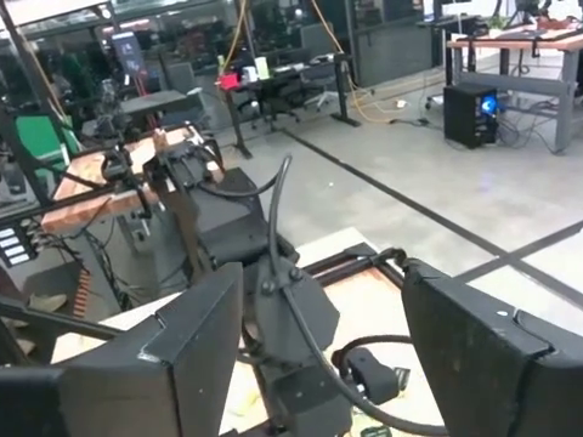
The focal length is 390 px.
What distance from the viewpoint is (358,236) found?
1.026 metres

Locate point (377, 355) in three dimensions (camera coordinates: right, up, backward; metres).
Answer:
(0.148, -0.235, -0.681)

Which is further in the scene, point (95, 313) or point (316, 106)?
point (316, 106)

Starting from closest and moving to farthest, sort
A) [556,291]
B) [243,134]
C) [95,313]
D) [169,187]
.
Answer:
[169,187] < [556,291] < [95,313] < [243,134]

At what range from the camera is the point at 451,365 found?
0.081 meters

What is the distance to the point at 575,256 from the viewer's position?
2.039 m

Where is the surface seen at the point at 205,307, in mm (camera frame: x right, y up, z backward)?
(-17, -17, -78)

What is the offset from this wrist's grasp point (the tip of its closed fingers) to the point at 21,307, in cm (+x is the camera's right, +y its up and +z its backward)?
(-46.5, -13.2, -55.2)

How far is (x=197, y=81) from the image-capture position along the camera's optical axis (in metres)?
4.569

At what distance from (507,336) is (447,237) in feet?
8.228

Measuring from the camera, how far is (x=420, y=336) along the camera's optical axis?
0.095m

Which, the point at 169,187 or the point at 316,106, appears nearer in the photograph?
the point at 169,187

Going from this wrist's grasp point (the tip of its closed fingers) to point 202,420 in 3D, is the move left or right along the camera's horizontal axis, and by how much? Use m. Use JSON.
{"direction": "left", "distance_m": 0.027}

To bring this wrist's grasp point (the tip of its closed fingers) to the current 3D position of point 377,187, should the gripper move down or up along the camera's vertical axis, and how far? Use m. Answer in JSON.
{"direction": "up", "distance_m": 0.267}

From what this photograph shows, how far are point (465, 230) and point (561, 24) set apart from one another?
204.3cm

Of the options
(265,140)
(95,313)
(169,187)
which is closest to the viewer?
(169,187)

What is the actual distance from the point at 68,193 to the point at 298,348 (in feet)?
5.780

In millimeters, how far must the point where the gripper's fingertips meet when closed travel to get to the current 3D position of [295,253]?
261

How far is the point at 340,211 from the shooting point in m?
2.940

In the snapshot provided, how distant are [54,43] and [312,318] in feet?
15.277

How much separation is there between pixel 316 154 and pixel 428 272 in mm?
4053

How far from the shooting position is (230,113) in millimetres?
4373

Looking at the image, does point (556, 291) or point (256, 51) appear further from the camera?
point (256, 51)

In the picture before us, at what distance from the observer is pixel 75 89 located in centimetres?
403.8

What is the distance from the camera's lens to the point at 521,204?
254.2 cm

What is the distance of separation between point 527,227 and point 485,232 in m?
0.244

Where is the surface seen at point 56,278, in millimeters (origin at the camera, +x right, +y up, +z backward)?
(-1550, -396, -2603)
